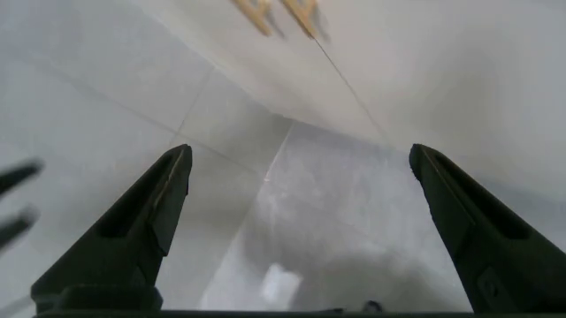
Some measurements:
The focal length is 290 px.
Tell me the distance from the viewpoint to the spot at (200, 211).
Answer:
about 925 mm
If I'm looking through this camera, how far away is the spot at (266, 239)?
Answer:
about 995 mm
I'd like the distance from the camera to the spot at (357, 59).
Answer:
about 401 mm
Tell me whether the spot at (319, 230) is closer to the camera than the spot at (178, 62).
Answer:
no
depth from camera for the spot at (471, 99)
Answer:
about 355 mm
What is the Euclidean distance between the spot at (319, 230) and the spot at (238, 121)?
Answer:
about 420 mm
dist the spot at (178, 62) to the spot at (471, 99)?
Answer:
about 657 mm
